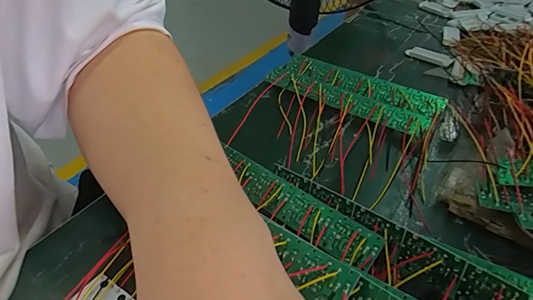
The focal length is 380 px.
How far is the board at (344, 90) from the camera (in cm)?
39.1
